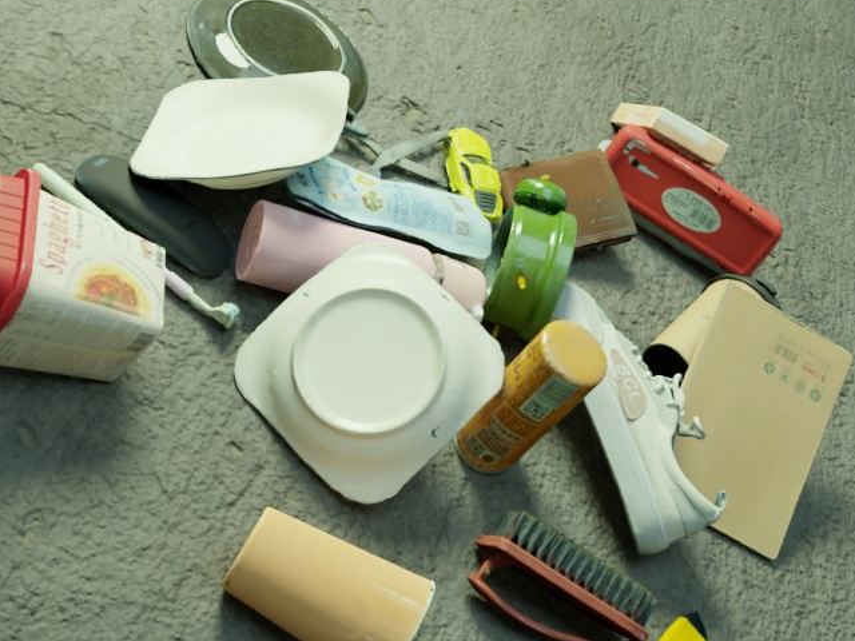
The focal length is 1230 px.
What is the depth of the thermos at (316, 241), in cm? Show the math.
Edge pixels: (239, 236), (481, 308)
Physical span across the view ≈ 20.2 cm
Apparent span = √((481 − 239)² + (308 − 236)²) = 252 px
Distance = focal length × physical span ÷ apparent span = 1230 × 20.2 ÷ 252 = 98.6 cm
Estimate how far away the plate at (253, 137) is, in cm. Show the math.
Edge pixels: (140, 140), (344, 127)
Physical span across the view ≈ 16.5 cm
Apparent span = √((344 − 140)² + (140 − 127)²) = 204 px
Distance = focal length × physical span ÷ apparent span = 1230 × 16.5 ÷ 204 = 99.5 cm
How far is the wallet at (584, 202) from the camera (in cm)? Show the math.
Edge pixels: (506, 205), (616, 179)
Physical span across the view ≈ 11.0 cm
Apparent span = √((616 − 506)² + (205 − 179)²) = 113 px
Distance = focal length × physical span ÷ apparent span = 1230 × 11.0 ÷ 113 = 119.7 cm
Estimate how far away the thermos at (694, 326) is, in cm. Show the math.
Edge pixels: (645, 364), (764, 281)
Physical span across the view ≈ 13.7 cm
Apparent span = √((764 − 645)² + (364 − 281)²) = 145 px
Distance = focal length × physical span ÷ apparent span = 1230 × 13.7 ÷ 145 = 116.2 cm
